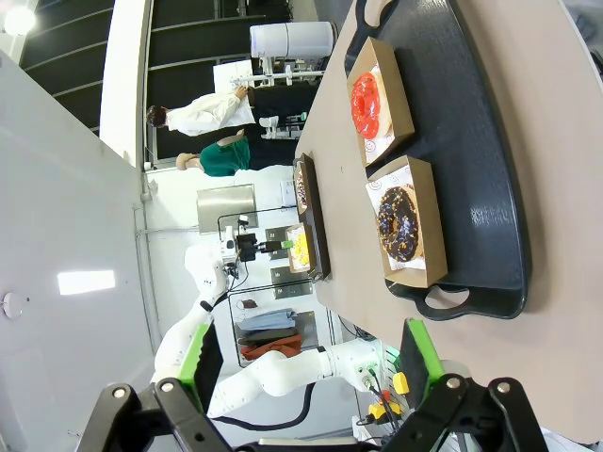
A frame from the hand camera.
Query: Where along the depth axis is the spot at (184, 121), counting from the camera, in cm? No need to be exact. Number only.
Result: 233
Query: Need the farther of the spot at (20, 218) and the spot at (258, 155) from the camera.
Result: spot at (258, 155)
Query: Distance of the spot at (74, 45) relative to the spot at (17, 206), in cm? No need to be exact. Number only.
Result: 335
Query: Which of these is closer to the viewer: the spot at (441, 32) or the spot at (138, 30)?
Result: spot at (441, 32)
